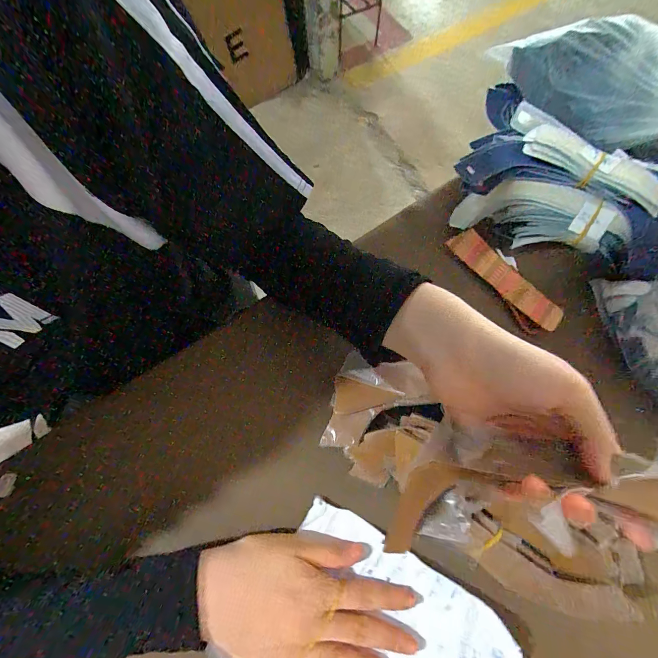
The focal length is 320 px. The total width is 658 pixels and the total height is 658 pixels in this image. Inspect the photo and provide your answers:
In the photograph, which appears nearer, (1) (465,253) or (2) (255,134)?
(2) (255,134)

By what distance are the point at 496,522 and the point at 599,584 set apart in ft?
0.253

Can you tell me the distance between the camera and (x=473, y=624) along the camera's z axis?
257mm

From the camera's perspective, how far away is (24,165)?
0.149 m

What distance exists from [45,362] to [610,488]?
424 mm

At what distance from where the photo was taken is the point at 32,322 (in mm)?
233

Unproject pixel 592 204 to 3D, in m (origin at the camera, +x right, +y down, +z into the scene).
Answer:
(0.247, -0.117, 0.302)

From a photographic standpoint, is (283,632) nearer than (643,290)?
Yes

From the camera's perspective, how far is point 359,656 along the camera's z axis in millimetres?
252

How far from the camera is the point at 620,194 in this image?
0.289 metres

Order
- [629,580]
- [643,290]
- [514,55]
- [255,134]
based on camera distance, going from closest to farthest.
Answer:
[255,134]
[629,580]
[643,290]
[514,55]

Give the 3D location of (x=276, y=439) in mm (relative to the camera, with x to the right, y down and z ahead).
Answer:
(-53, 112, 328)

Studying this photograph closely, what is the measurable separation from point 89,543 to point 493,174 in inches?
19.97

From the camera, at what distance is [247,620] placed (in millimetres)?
232

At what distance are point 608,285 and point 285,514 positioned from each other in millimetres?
385

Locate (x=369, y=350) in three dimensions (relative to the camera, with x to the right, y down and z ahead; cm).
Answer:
(3.9, 2.1, 31.6)

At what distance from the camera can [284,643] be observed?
0.236 meters

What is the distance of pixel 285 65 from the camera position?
0.460 metres

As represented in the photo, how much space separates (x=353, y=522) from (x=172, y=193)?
0.313 metres

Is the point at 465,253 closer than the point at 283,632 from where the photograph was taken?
No

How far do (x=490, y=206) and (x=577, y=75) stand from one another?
0.440ft

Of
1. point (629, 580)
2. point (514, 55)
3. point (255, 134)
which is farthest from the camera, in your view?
point (514, 55)

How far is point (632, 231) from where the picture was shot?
0.302 metres
